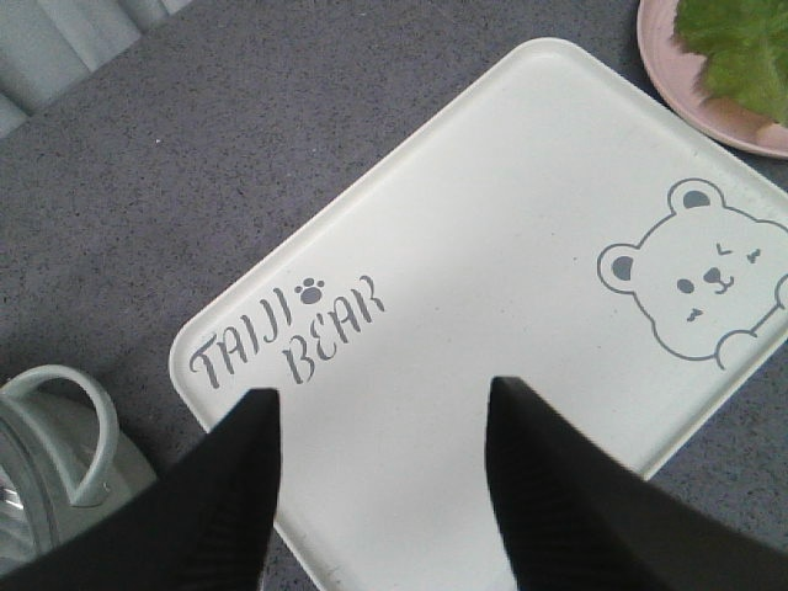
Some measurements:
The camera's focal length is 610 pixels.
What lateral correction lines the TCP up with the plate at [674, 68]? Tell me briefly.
Best guess: 216 mm to the right.
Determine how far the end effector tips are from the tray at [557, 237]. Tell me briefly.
Approximately 319 mm.
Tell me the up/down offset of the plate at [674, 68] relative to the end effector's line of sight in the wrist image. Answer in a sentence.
Go 44 mm up.
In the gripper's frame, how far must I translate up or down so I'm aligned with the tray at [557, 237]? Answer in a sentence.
Move the gripper 59 mm down.
